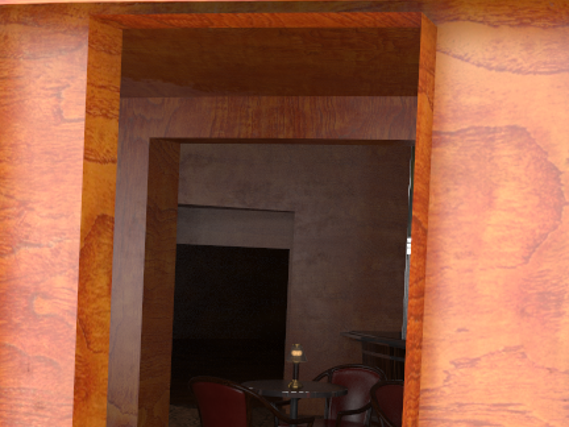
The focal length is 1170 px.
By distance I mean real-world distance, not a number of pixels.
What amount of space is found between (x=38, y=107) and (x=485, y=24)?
1.21 metres

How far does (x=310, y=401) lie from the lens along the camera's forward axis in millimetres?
14096

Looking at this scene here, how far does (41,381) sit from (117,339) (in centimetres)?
288

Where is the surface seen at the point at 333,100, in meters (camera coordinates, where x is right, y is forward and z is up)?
(0.23, 5.53, 0.53)

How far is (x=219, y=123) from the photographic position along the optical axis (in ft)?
19.0

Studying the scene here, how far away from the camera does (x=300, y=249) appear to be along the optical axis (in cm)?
1418

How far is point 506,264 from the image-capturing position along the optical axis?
8.93 ft

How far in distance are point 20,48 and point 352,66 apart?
1.73 meters

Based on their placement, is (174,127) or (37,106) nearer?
(37,106)

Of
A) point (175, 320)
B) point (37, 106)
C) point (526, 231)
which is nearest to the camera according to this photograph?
point (526, 231)

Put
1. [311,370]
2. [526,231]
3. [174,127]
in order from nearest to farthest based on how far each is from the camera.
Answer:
1. [526,231]
2. [174,127]
3. [311,370]

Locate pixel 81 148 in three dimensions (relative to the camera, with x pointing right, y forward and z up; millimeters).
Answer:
(-525, 3138, 167)

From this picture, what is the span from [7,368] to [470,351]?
49.8 inches

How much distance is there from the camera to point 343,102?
217 inches

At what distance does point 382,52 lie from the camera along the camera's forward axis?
429cm

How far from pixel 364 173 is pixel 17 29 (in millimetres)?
11070

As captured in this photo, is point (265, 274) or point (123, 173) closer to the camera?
point (123, 173)

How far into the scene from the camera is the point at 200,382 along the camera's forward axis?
648 cm

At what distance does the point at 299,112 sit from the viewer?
220 inches

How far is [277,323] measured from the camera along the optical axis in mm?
27846

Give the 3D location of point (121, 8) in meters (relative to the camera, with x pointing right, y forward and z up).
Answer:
(-0.41, 3.11, 0.52)

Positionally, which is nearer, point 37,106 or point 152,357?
point 37,106

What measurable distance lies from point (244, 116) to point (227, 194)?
26.8ft
